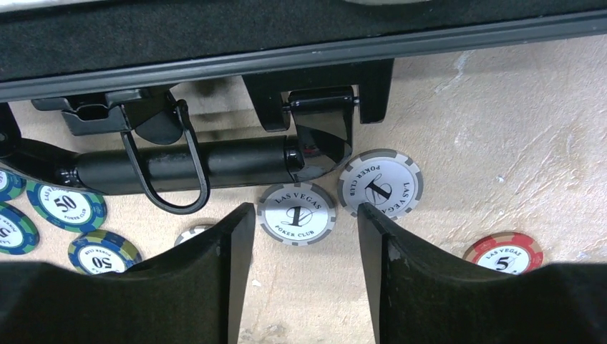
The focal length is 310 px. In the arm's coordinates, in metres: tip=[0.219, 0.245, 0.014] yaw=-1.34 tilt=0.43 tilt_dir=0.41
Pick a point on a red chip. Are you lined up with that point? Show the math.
Red chip: pixel (503, 254)
Where the gripper would land: (307, 202)
Offset right in the picture ≈ 0.103 m
Offset up in the picture ≈ -0.028 m
Picture right, in the arm's axes = (cos(yaw), sin(yaw)) = (cos(-1.34), sin(-1.34)) = (0.229, -0.973)
Picture up, in the arm's axes = (-sin(yaw), cos(yaw)) = (0.973, 0.229)
Move = offset right × picture right + offset up × picture up = 0.103 × (0.229, -0.973) + (-0.028) × (0.973, 0.229) = (-0.004, -0.107) m
Target = tip + move = (0.219, 0.245) + (-0.004, -0.107) = (0.215, 0.138) m
Length of the move = √((-0.004)² + (-0.107)²) = 0.107 m
Lined up (within 0.02 m)? 0.107 ≥ 0.02, so no
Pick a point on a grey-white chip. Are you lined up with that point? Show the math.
Grey-white chip: pixel (296, 213)
Where the gripper would land: (307, 202)
Offset right in the picture ≈ -0.005 m
Offset up in the picture ≈ -0.007 m
Picture right, in the arm's axes = (cos(yaw), sin(yaw)) = (cos(-1.34), sin(-1.34)) = (0.229, -0.973)
Picture up, in the arm's axes = (-sin(yaw), cos(yaw)) = (0.973, 0.229)
Move = offset right × picture right + offset up × picture up = -0.005 × (0.229, -0.973) + (-0.007) × (0.973, 0.229) = (-0.008, 0.003) m
Target = tip + move = (0.219, 0.245) + (-0.008, 0.003) = (0.211, 0.248) m
Length of the move = √((-0.008)² + 0.003²) = 0.009 m
Lined up (within 0.02 m)? 0.009 < 0.02, so yes
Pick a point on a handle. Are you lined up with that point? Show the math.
Handle: pixel (179, 166)
Where the gripper would land: (307, 202)
Offset right in the picture ≈ -0.047 m
Offset up in the picture ≈ 0.031 m
Picture right, in the arm's axes = (cos(yaw), sin(yaw)) = (cos(-1.34), sin(-1.34)) = (0.229, -0.973)
Picture up, in the arm's axes = (-sin(yaw), cos(yaw)) = (0.973, 0.229)
Move = offset right × picture right + offset up × picture up = -0.047 × (0.229, -0.973) + 0.031 × (0.973, 0.229) = (0.019, 0.053) m
Target = tip + move = (0.219, 0.245) + (0.019, 0.053) = (0.238, 0.298) m
Length of the move = √(0.019² + 0.053²) = 0.056 m
Lined up (within 0.02 m)? 0.056 ≥ 0.02, so no
